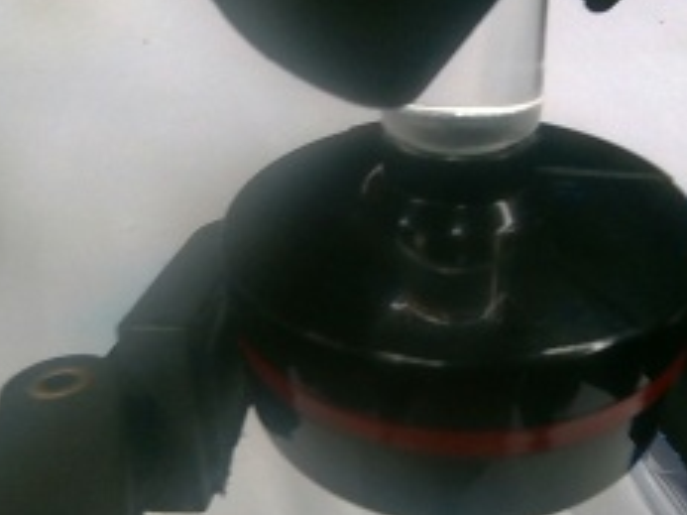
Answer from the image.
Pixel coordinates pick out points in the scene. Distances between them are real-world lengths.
<question>How far does the spot at pixel (x=661, y=66) sit from the spot at pixel (x=248, y=206)?</question>
<answer>Roughly 13.0in.</answer>
<question>Which is further into the scene, the spot at pixel (x=676, y=320) or the spot at pixel (x=649, y=123)?</question>
<answer>The spot at pixel (x=649, y=123).</answer>
<question>From this vantage point, how far off is the spot at pixel (x=661, y=66)?</question>
<answer>Roughly 13.2in.</answer>
<question>quick q: the spot at pixel (x=382, y=192) under 2in from the cam? Return a boolean.</question>
<answer>False</answer>
<question>Give the depth of the spot at pixel (x=248, y=168) relative to the camera.</question>
<answer>Roughly 9.6in.</answer>
